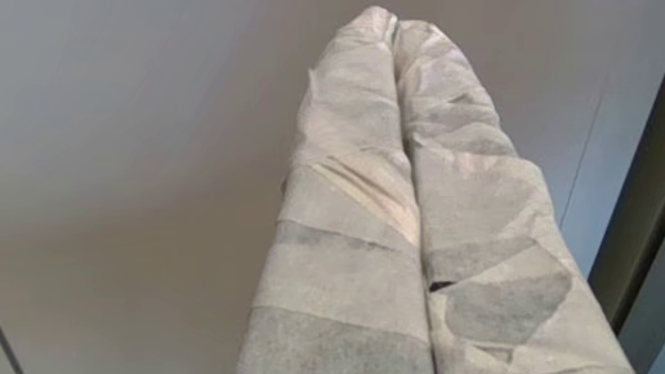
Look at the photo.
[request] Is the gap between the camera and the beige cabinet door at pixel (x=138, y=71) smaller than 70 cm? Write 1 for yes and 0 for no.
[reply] 1
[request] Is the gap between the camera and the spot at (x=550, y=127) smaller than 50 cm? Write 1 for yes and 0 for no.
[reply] 0
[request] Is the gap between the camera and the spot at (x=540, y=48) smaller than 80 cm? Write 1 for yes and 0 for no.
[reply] 1
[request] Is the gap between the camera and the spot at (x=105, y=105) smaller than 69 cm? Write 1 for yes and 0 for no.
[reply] 1
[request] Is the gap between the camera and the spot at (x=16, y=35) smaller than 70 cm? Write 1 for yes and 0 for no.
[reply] 1
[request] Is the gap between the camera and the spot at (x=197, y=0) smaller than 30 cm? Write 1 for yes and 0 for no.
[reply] 0
